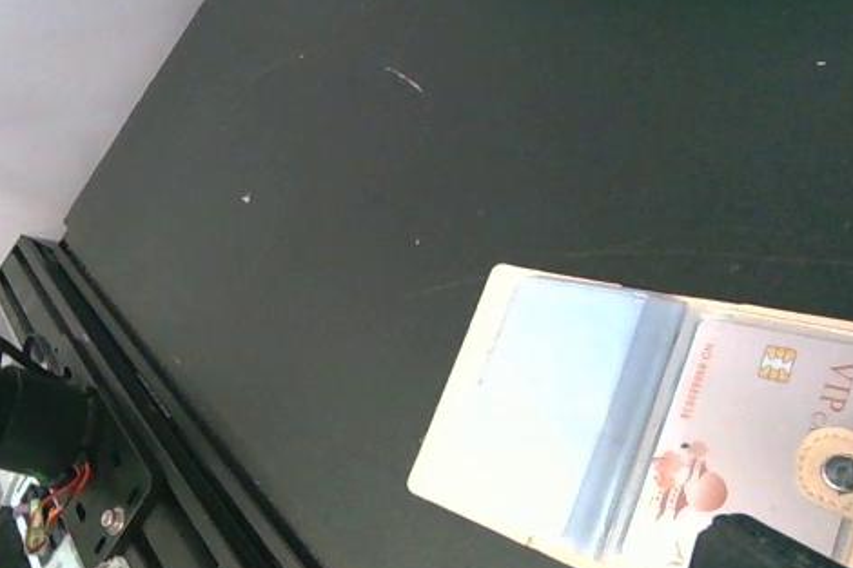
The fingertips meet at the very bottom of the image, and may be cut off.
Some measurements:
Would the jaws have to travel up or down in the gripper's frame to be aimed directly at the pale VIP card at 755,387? Down
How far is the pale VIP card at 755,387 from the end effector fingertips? Approx. 0.184 meters
